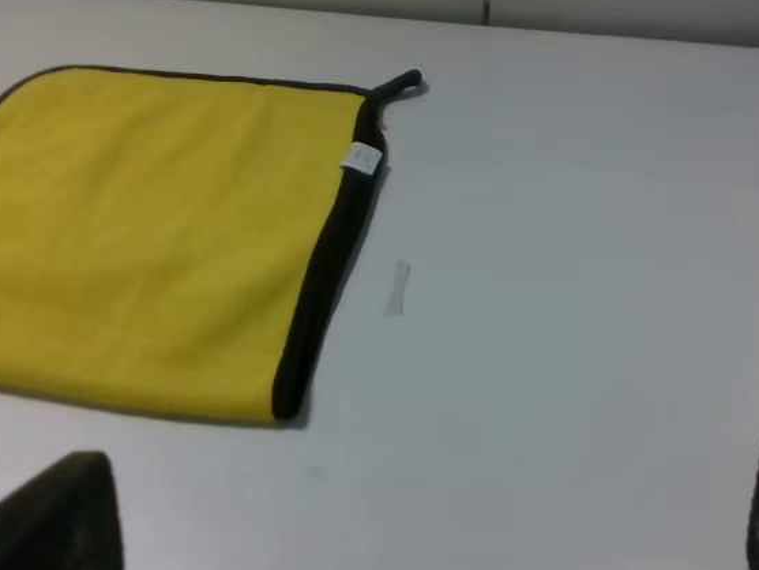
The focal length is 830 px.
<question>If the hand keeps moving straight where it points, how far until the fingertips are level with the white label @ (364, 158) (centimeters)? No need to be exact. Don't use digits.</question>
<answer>Forty-one centimetres</answer>
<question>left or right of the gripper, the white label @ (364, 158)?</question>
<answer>Left</answer>
